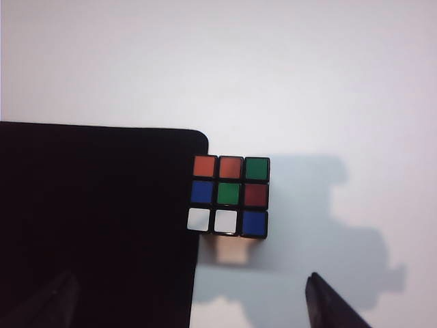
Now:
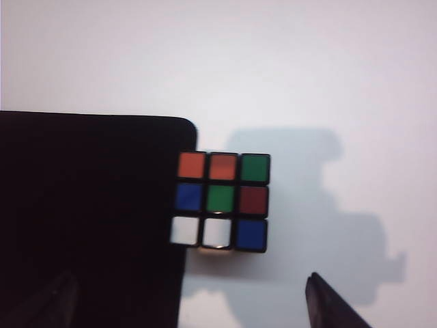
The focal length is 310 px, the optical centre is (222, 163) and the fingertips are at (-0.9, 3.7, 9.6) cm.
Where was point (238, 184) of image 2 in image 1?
[243, 182]
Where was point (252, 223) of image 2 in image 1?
[255, 214]
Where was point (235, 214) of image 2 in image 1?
[240, 206]
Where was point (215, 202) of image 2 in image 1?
[224, 196]
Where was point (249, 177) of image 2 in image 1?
[252, 176]
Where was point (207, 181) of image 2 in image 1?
[218, 179]
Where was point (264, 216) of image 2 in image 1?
[265, 209]
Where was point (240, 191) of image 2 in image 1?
[245, 188]
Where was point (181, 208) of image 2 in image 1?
[196, 201]
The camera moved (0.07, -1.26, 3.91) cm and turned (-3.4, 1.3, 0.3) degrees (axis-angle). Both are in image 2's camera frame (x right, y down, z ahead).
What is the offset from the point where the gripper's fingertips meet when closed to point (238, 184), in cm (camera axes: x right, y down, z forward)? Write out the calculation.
In image 1: (243, 182)
Lens distortion: small
Corrected for the turn = (243, 182) rotated by (3.4, -1.3, -0.3) degrees = (236, 163)
Disparity in y = 163 - 184 = -21 px
Pixels from centre = 163 - 163 = 0 px
Depth = (focal length * move down - pixels from centre * move ahead) / disparity = (310 * (-1.26) - 0 * 3.91) / (-21) = (-390.6 - 0) / (-21) = -390.6 / (-21) = 18.6 cm
Right of the camera = (x - centre x) * depth / focal length = (238 - 222) * 18.6 / 310 = 1.0 cm
Down from the camera = (y - centre y) * depth / focal length = (184 - 163) * 18.6 / 310 = 1.3 cm
From the fingertips = (right, down, depth) - fingertips = (1.0, 1.3, 18.6) - (-0.9, 3.7, 9.6) = (1.9, -2.4, 9.0) cm
Is that point where the fingertips would close? no
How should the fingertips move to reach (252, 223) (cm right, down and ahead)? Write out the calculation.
In image 1: (255, 214)
Lens distortion: small
Corrected for the turn = (255, 214) rotated by (3.4, -1.3, -0.3) degrees = (248, 195)
Disparity in y = 195 - 223 = -28 px
Pixels from centre = 195 - 163 = 32 px
Depth = (focal length * move down - pixels from centre * move ahead) / disparity = (310 * (-1.26) - 32 * 3.91) / (-28) = (-390.6 - 125.12) / (-28) = -515.72 / (-28) = 18.4 cm
Right of the camera = (x - centre x) * depth / focal length = (252 - 222) * 18.4 / 310 = 1.8 cm
Down from the camera = (y - centre y) * depth / focal length = (223 - 163) * 18.4 / 310 = 3.6 cm
From the fingertips = (right, down, depth) - fingertips = (1.8, 3.6, 18.4) - (-0.9, 3.7, 9.6) = (2.7, -0.1, 8.8) cm
Is that point where the fingertips would close? no
